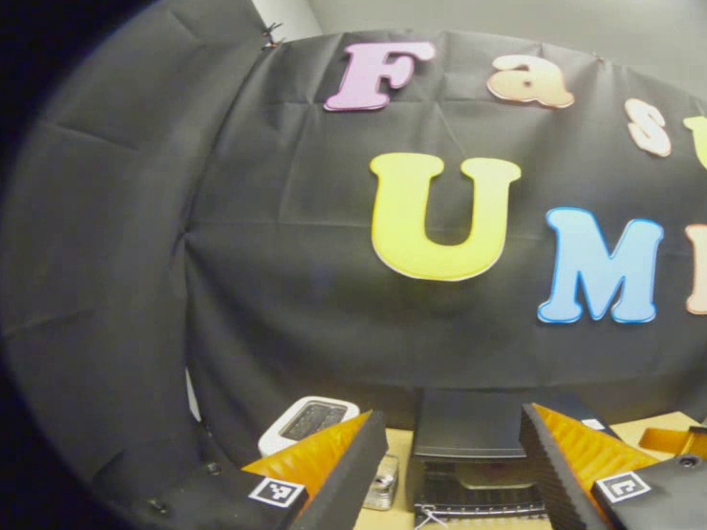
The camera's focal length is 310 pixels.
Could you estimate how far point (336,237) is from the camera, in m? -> About 0.728 meters from the camera.
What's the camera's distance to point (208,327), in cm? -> Estimated at 79.7 centimeters.
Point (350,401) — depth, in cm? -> Close to 73.4 centimeters.
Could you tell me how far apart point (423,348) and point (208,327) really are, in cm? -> Straight line: 59.9 centimeters.
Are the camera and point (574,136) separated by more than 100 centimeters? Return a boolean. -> false
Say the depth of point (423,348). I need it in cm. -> The camera is 66.9 centimeters from point (423,348).
